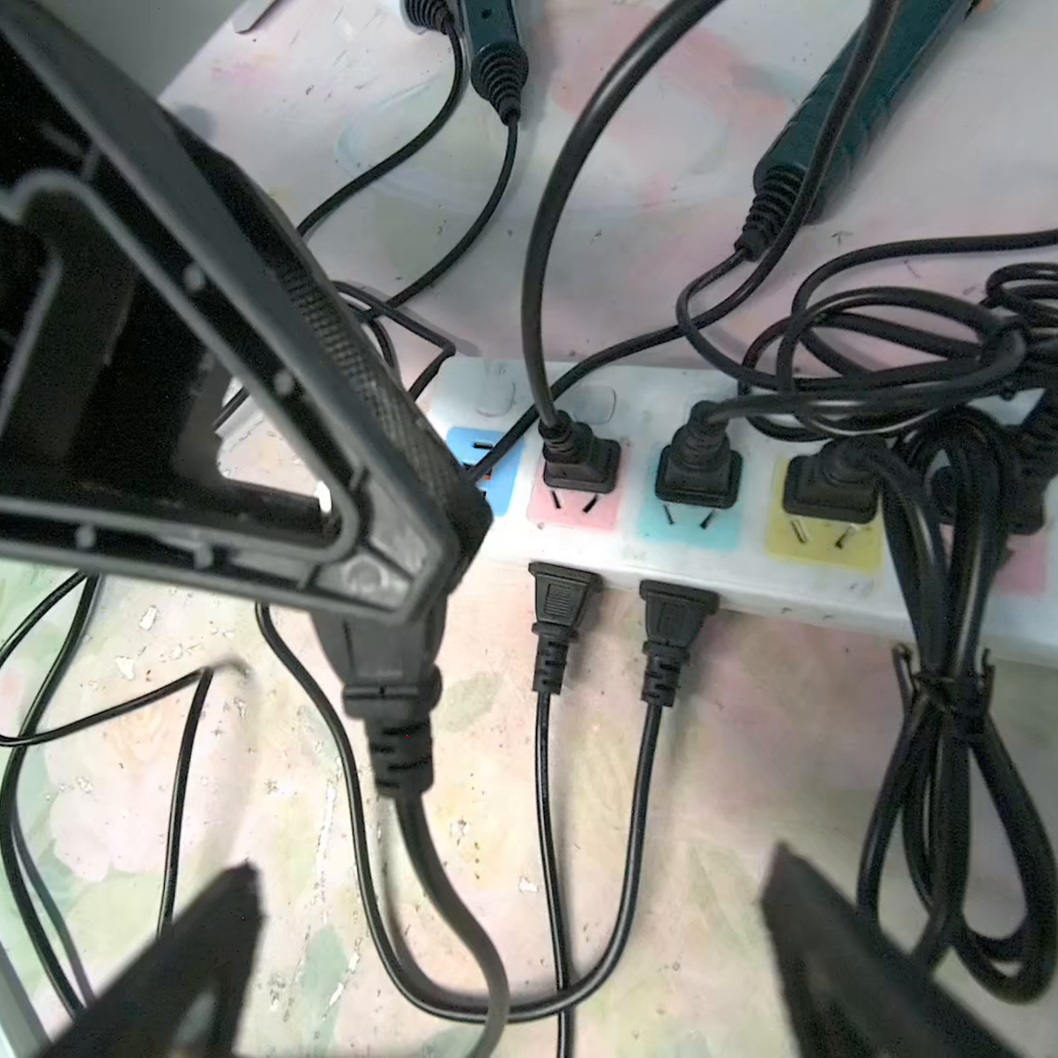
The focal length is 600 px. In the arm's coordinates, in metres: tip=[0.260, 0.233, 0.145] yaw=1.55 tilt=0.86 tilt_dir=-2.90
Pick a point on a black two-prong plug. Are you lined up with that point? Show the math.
Black two-prong plug: pixel (826, 487)
Spot straight below the gripper: (604, 829)
Offset right in the image: about 0.079 m
Offset up in the image: about 0.094 m
Image right, in the arm's axes = (cos(yaw), sin(yaw)) = (cos(1.55), sin(1.55)) = (0.021, 1.000)
Image up, in the arm's axes = (-sin(yaw), cos(yaw)) = (-1.000, 0.021)
Move = offset right * image right + offset up * image up = 0.079 * (0.021, 1.000) + 0.094 * (-1.000, 0.021) = (-0.092, 0.081) m
Target = tip + move = (0.260, 0.233) + (-0.092, 0.081) = (0.168, 0.314) m
Length of the move = sqrt((-0.092)^2 + 0.081^2) = 0.123 m
Lined up (within 0.02 m)? 0.123 >= 0.02, so no
